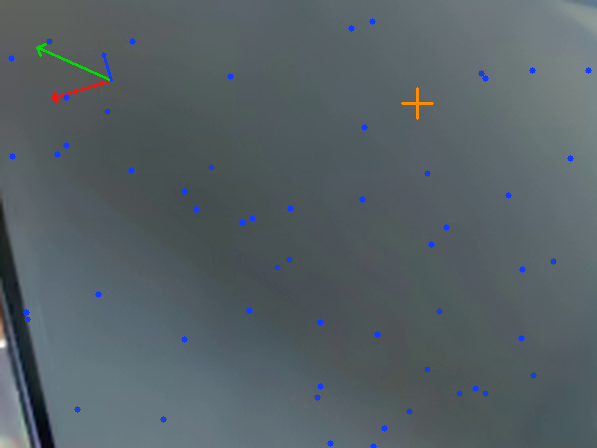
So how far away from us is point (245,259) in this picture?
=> Roughly 72 mm.
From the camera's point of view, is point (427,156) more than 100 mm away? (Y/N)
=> N.
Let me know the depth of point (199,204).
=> Roughly 71 mm.
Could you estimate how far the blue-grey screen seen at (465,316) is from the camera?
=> Roughly 71 mm.
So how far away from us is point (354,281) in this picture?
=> Roughly 71 mm.
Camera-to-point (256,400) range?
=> Roughly 76 mm.
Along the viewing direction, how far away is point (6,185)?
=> Roughly 72 mm.
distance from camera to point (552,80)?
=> Roughly 64 mm.
